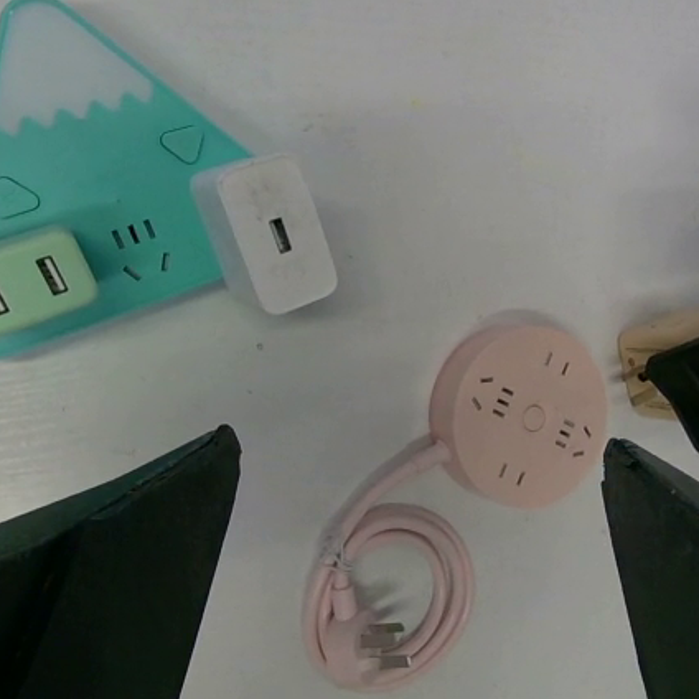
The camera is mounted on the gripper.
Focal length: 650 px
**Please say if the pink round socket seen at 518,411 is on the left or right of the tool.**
Confirmed: right.

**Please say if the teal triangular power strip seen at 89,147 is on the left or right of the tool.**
Confirmed: left.

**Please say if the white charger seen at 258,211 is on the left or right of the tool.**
Confirmed: left.

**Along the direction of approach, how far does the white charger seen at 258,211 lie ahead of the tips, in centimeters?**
10.7 centimeters or so.

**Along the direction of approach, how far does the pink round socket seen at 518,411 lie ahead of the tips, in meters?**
I'd say 0.126 meters.

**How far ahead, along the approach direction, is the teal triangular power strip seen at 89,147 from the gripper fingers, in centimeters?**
Still 13.8 centimeters.

